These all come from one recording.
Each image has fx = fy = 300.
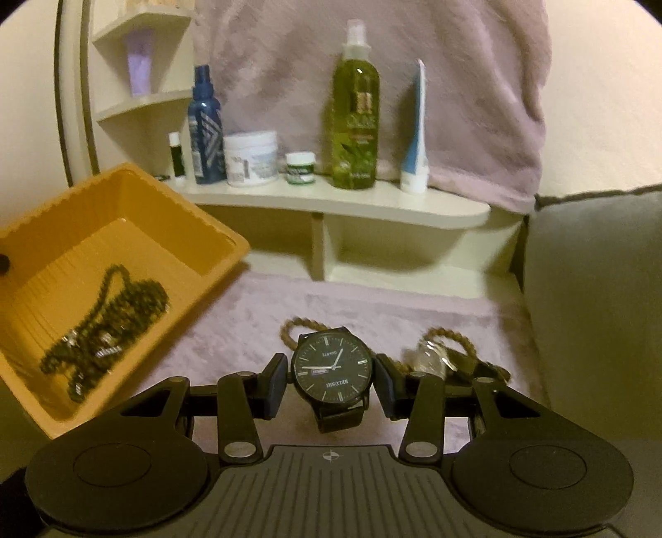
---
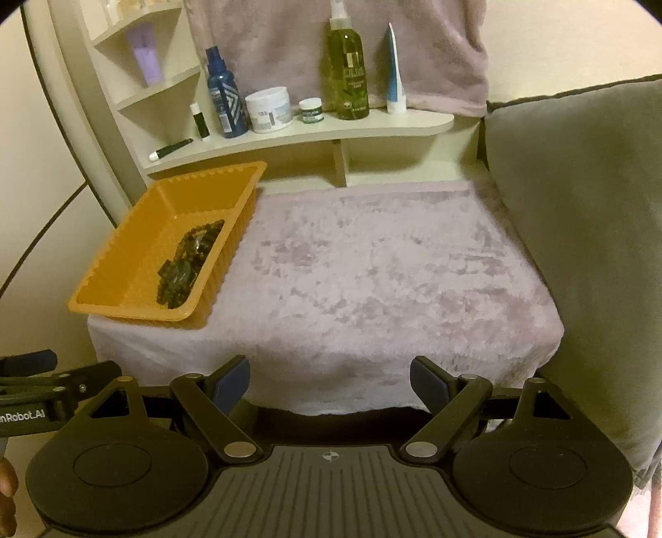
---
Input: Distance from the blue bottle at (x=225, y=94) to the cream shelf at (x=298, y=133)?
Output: Approx. 0.134 m
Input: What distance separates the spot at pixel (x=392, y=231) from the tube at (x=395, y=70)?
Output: Approx. 0.233 m
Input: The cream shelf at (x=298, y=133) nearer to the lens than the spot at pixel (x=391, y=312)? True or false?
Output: False
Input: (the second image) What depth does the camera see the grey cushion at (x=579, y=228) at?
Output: Approx. 0.228 m
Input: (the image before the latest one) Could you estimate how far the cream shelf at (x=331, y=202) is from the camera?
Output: Approx. 0.292 m
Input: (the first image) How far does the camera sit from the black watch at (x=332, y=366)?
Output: Approx. 0.128 m
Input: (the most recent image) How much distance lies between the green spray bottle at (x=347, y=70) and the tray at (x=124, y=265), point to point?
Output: Approx. 0.422 m
